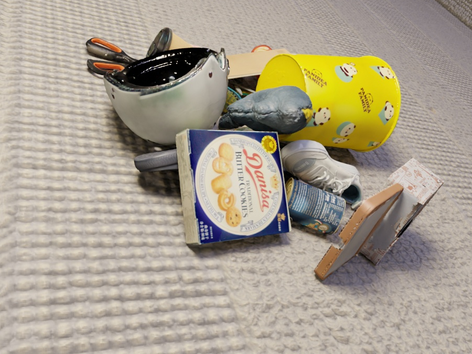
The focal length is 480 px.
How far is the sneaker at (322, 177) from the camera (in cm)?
94.6
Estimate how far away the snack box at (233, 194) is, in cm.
80.1
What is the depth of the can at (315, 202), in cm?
89.4
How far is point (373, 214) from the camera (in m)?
0.814
